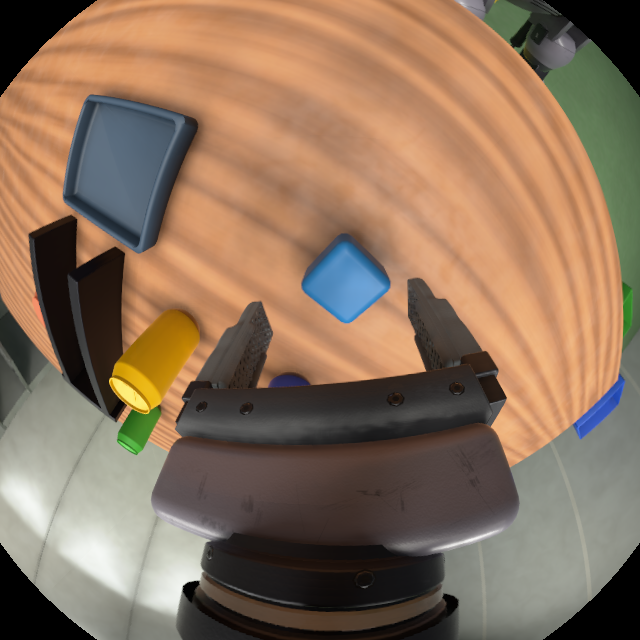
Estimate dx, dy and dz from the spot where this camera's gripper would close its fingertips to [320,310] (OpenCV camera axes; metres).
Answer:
(-0.010, -0.001, 0.081)

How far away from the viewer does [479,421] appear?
0.05 m

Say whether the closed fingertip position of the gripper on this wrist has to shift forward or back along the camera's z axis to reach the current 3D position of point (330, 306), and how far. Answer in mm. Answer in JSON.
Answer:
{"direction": "forward", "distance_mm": 31}

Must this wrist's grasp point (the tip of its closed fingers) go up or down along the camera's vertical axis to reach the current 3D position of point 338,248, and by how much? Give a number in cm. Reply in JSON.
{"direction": "up", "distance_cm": 4.2}

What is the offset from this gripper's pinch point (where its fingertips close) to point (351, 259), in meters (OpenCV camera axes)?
(0.012, -0.035, 0.008)

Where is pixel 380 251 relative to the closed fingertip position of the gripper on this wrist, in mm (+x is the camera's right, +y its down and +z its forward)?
(43, -52, 42)

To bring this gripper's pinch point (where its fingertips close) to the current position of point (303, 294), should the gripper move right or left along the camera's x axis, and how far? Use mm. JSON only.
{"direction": "left", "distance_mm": 26}

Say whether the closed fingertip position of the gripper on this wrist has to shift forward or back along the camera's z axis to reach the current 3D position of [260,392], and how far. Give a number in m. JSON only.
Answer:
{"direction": "back", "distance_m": 0.083}

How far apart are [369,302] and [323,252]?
0.05 metres

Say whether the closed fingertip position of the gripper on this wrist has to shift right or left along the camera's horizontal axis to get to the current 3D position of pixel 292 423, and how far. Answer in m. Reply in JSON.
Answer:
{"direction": "left", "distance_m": 0.018}

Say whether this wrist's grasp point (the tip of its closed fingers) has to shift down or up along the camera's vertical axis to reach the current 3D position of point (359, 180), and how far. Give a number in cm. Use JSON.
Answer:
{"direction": "up", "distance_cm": 10.3}

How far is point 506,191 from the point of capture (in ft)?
0.48

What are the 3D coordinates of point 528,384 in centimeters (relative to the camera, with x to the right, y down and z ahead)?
(35.9, 11.1, 28.1)

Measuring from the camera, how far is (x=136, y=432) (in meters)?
0.30

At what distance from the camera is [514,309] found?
0.21 metres

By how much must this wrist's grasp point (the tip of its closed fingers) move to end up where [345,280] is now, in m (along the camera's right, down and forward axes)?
(0.009, -0.021, 0.018)

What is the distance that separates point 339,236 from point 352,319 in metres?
0.07

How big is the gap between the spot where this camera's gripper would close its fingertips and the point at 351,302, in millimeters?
31

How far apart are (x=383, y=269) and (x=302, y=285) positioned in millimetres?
66

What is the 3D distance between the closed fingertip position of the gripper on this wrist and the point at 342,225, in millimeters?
79
